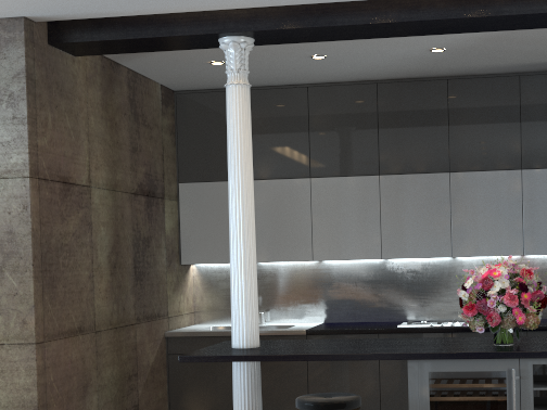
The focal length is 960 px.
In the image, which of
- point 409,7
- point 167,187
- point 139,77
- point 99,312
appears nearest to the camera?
point 409,7

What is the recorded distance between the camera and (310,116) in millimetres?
8365

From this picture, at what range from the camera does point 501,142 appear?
7.98 meters

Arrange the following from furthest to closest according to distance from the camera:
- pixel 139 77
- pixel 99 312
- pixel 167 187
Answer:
pixel 167 187 → pixel 139 77 → pixel 99 312

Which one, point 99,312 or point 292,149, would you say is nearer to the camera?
point 99,312

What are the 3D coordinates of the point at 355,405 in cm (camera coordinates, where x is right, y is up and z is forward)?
(46, -113, 538)

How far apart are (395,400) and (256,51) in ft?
9.72

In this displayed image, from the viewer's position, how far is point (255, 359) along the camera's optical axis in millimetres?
5629

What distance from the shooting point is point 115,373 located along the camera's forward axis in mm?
7079

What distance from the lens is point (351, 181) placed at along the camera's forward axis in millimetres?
8260

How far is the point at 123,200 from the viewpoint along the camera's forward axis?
7399 mm

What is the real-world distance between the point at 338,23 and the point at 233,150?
3.34 feet

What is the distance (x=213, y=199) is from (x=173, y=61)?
1540 millimetres

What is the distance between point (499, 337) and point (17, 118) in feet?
10.5

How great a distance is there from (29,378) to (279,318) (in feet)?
10.4

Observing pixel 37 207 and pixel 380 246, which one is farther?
pixel 380 246

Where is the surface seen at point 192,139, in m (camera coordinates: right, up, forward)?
(-0.70, 0.57, 8.60)

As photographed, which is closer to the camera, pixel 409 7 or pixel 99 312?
pixel 409 7

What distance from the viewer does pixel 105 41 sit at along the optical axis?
6278mm

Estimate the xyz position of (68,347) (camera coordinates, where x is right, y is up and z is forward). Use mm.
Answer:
(-1329, -934, 6366)

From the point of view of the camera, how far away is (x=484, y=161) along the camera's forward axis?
8.01 meters

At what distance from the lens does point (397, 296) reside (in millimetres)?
8484

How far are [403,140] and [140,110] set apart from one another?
2.18m
